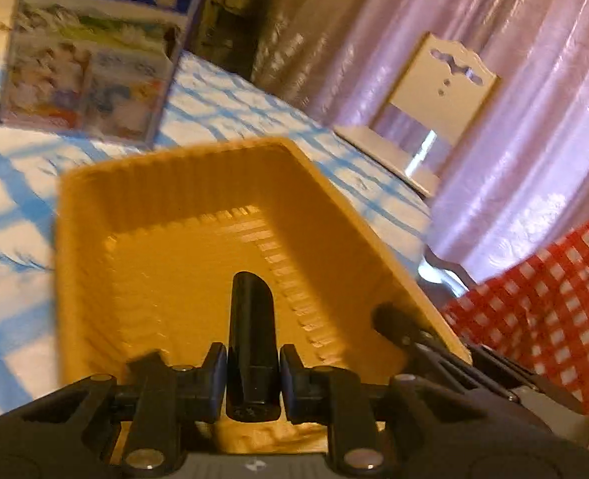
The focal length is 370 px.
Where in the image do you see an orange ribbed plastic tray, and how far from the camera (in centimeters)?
(85, 269), 21.9 centimeters

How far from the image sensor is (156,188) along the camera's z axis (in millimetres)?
305

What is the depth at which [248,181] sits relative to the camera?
1.146 feet

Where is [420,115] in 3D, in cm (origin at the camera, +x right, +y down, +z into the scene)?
(52.6, -51.0, 142.1)

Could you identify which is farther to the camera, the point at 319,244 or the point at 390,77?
the point at 390,77

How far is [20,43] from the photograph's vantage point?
0.305 metres

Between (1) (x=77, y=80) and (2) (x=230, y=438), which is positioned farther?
(1) (x=77, y=80)

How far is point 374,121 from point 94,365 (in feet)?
4.981

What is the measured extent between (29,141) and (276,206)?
311 millimetres

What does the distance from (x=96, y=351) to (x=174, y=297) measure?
0.331 feet

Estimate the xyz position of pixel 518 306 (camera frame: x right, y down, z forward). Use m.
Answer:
(0.519, 0.144, 0.736)

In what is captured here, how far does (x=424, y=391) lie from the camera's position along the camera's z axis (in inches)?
3.34

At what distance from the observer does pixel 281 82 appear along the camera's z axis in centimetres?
176.8

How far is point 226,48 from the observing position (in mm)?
1602

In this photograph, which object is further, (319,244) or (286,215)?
(286,215)

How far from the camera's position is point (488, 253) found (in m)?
1.573

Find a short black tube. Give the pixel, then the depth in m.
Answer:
(253,324), 0.151 m

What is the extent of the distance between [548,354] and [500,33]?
132.7 cm

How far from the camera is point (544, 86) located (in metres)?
1.205
